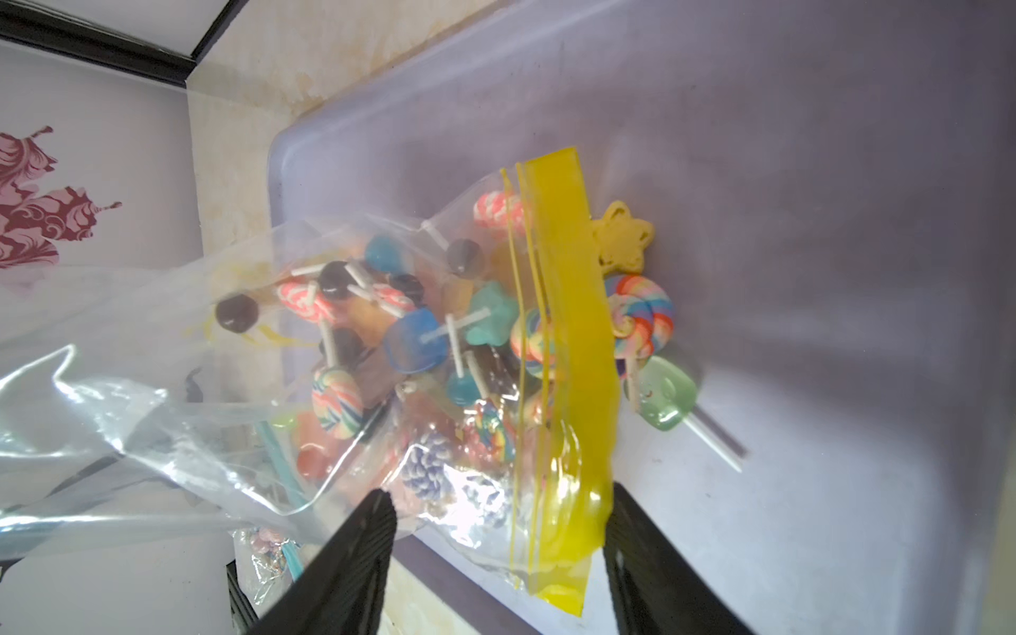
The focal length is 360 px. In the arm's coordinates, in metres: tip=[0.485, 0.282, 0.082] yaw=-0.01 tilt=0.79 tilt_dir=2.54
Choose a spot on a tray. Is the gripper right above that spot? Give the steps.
Tray: at (797, 220)
Spot straight below the gripper: (599, 434)
Gap right in the picture ≈ 0.058 m
Gap up in the picture ≈ 0.074 m
Picture right, in the arm's axes = (cos(yaw), sin(yaw)) = (cos(-0.01), sin(-0.01)) = (1.000, -0.010)
Picture up, in the arm's axes = (-sin(yaw), cos(yaw)) = (0.010, 1.000)
Move = gap right · picture right + gap up · picture up = 0.058 · (1.000, -0.010) + 0.074 · (0.010, 1.000) = (0.059, 0.073) m
New position = tip + move = (0.485, 0.282) + (0.059, 0.073) = (0.544, 0.355) m
Distance to move = √(0.059² + 0.073²) = 0.094 m
Lined up (within 0.02 m)? 0.094 ≥ 0.02, so no
